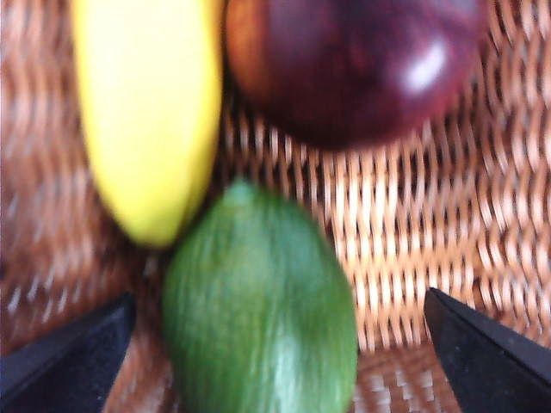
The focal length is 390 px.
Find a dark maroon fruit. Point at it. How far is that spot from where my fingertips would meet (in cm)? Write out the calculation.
Where the fingertips would meet: at (285, 300), depth ≈ 12.3 cm
Dark maroon fruit: at (353, 60), depth ≈ 9.0 cm
Ahead = object depth - fingertip depth = 9.0 - 12.3 = -3.3 cm
Right of the fingertips ≈ 1.5 cm
Down from the fingertips ≈ -6.3 cm
Distance = √(ahead² + right² + down²) = √((-3.3)² + 1.5² + (-6.3)²) = 7.3 cm
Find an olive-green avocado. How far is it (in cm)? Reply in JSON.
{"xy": [259, 301], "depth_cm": 10.0}
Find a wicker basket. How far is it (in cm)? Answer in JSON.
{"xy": [413, 224], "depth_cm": 16.3}
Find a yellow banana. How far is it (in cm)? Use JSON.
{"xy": [147, 113], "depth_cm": 10.2}
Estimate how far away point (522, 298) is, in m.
0.153
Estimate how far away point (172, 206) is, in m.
0.110
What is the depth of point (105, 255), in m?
0.124
